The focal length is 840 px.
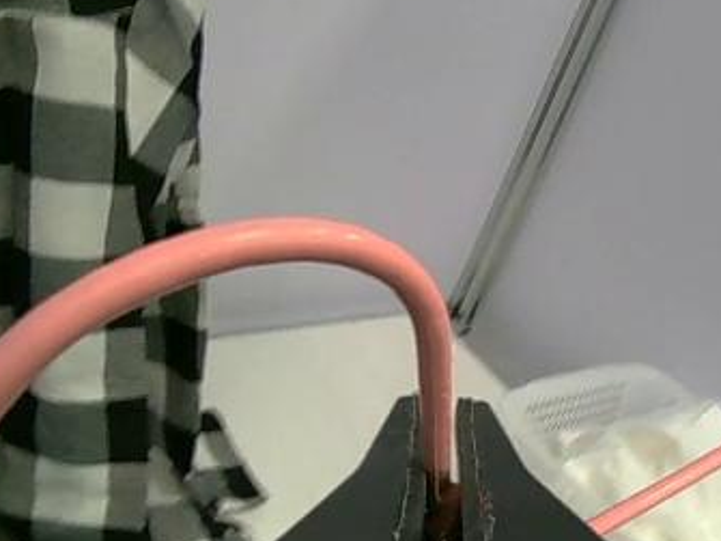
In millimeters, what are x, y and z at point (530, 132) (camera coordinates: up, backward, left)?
(158, -962, -197)

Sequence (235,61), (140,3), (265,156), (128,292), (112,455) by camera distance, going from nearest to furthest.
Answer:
(128,292) < (140,3) < (112,455) < (235,61) < (265,156)

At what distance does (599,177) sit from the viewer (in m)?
0.917

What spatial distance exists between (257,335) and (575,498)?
2.617ft

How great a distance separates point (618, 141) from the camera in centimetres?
89.6

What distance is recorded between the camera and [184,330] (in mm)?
606

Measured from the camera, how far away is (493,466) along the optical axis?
107 millimetres

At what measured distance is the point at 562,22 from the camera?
0.893 metres

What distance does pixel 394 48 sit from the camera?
0.792m

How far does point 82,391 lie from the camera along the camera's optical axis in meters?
0.473

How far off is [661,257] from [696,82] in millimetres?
180

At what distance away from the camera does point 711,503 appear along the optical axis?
2.214 ft

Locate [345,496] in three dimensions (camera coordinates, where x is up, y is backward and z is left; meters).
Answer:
(-0.027, -0.099, 0.002)

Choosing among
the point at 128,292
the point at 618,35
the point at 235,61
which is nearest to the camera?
the point at 128,292

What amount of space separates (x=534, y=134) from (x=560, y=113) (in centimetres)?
3.9

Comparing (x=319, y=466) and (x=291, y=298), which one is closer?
(x=319, y=466)

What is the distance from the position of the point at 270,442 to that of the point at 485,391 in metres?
0.275

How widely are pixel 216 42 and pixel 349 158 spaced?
0.638ft

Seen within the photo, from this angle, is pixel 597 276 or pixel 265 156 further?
pixel 597 276

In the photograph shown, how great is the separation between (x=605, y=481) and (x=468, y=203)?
40.4 cm

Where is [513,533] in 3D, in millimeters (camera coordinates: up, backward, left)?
(-27, -83, -16)

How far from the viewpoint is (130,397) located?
48.8 centimetres

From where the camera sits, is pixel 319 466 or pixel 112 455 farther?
pixel 319 466
